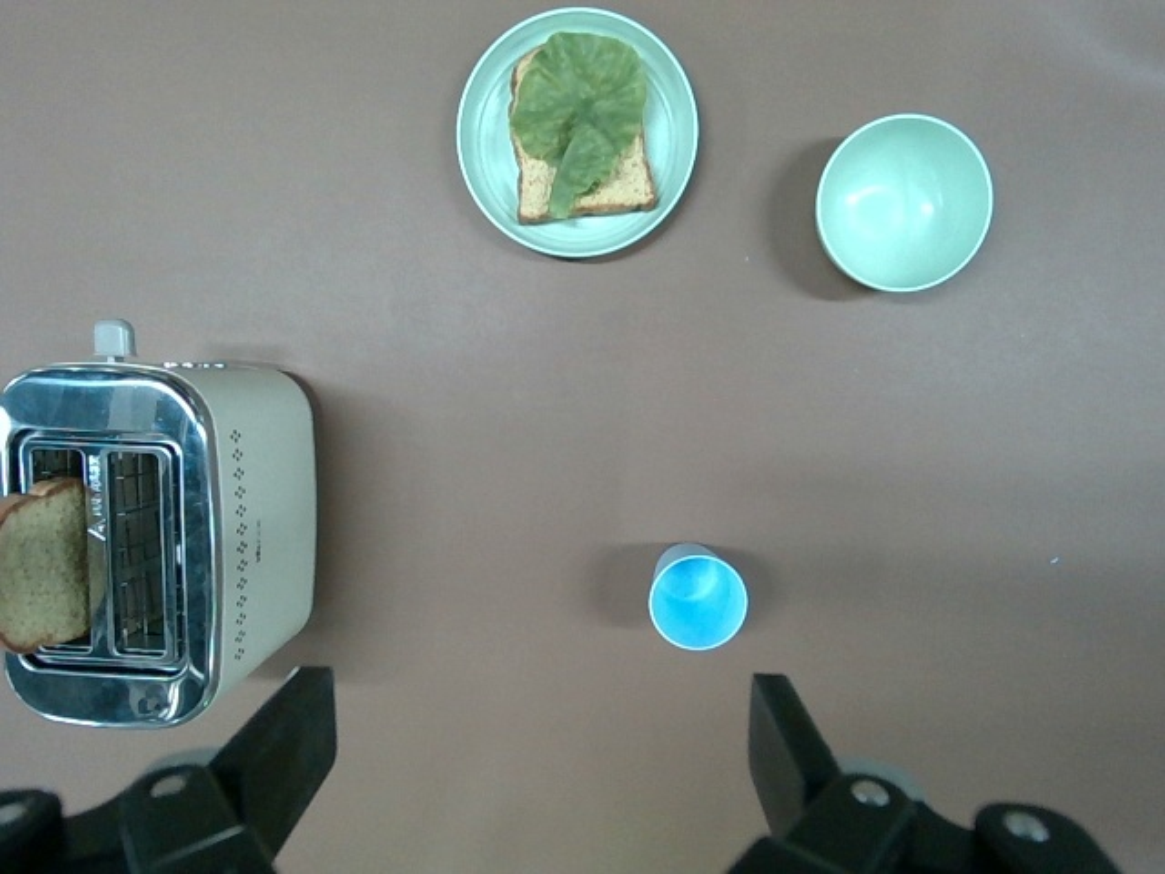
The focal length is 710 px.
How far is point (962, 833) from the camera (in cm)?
10.5
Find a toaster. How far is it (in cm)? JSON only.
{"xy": [192, 454], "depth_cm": 45.8}
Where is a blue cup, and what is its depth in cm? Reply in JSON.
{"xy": [698, 601], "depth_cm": 61.3}
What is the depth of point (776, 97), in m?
0.589
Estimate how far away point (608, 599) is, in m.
0.641
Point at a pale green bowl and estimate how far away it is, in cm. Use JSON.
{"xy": [903, 192], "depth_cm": 57.9}
